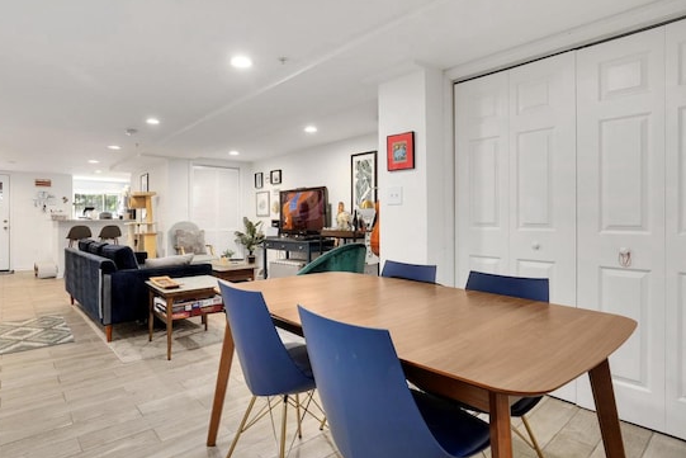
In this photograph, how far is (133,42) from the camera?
96.9 inches

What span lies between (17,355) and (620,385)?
4307 mm

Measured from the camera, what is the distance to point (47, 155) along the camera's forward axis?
648cm

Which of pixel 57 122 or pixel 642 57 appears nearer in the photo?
pixel 642 57

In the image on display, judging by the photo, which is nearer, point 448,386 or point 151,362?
point 448,386

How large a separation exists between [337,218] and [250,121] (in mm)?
1746

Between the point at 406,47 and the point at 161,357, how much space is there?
295 centimetres

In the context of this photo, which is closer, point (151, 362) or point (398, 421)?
point (398, 421)

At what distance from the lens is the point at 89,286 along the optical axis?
377 centimetres

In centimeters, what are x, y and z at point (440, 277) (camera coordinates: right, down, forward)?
(74, 37, 301)

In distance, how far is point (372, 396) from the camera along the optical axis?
0.95 m

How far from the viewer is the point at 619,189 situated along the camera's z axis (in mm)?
2297

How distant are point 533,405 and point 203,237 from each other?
6.57 m

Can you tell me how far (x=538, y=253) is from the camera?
8.61 ft

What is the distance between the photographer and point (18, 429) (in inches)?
79.3

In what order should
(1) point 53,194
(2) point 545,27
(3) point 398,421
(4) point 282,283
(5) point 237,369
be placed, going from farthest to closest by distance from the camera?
1. (1) point 53,194
2. (5) point 237,369
3. (2) point 545,27
4. (4) point 282,283
5. (3) point 398,421

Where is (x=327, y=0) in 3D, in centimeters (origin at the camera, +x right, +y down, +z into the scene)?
(-8, -121, 205)

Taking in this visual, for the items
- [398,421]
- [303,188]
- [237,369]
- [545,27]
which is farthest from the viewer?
[303,188]

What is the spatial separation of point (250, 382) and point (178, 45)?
2.20 m

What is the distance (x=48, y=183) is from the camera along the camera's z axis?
29.2 feet

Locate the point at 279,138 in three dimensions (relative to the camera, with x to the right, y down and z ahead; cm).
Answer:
(-93, -130, 559)

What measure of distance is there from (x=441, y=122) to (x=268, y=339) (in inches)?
88.0

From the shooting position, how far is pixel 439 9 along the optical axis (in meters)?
2.14
